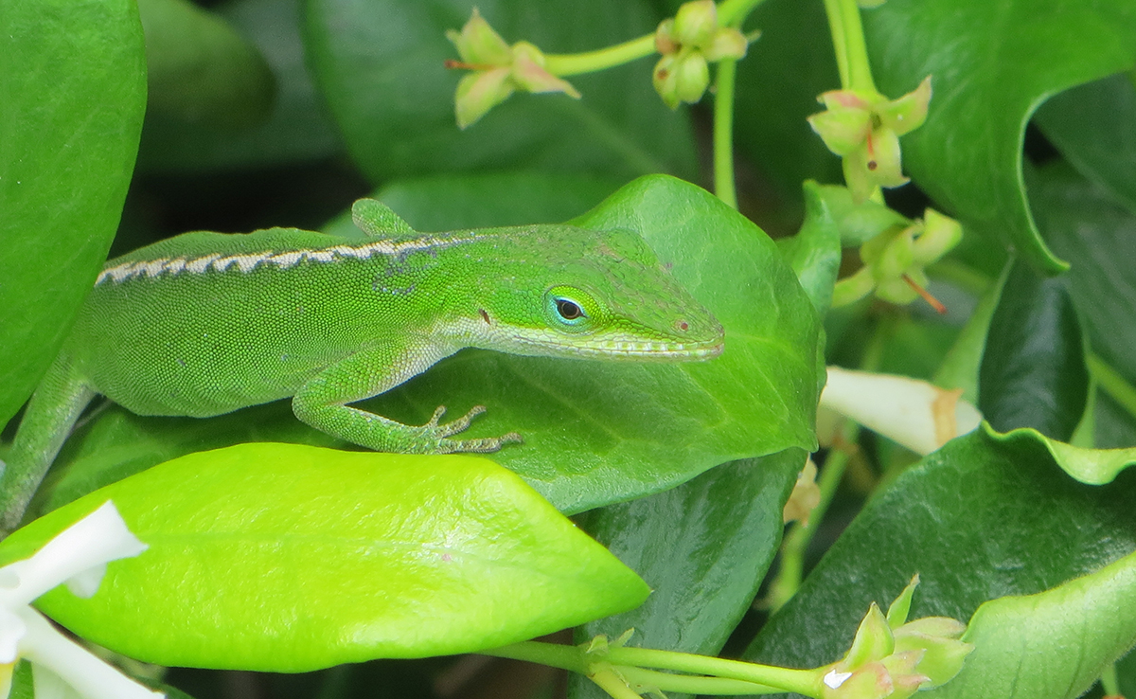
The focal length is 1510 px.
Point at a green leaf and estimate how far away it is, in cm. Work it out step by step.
Pixel: (597, 397)
Edge pixels: (52, 499), (813, 329)
Size in pixels = √((813 - 52)² + (499 - 329)²) = 780 px
True size ≈ 6.2 cm
Depth = focal length · true size / size in pixels = 1510 · 6.2 / 780 = 12.0 cm
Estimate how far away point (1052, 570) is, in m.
0.12
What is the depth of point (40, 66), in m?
0.11
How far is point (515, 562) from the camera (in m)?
0.10
